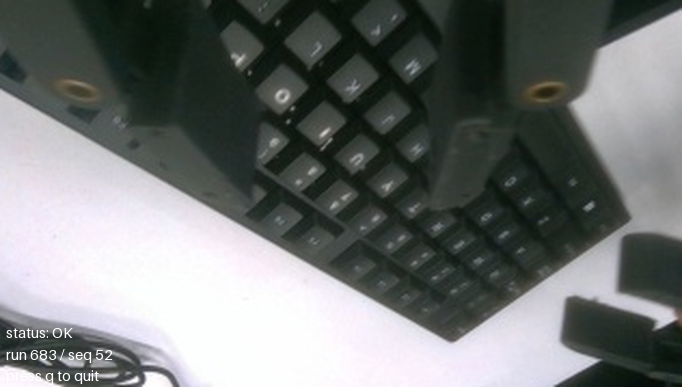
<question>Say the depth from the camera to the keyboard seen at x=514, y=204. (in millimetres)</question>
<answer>219 mm</answer>
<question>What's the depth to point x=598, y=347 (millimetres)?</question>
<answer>202 mm</answer>
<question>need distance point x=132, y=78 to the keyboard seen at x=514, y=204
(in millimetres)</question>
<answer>186 mm</answer>
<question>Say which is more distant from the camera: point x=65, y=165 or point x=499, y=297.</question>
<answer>point x=499, y=297</answer>
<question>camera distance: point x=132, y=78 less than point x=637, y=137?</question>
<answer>yes</answer>
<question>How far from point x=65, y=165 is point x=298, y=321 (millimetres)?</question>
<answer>144 mm</answer>
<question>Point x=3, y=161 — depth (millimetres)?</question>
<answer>179 mm</answer>
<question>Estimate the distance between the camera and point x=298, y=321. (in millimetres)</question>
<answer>272 mm</answer>
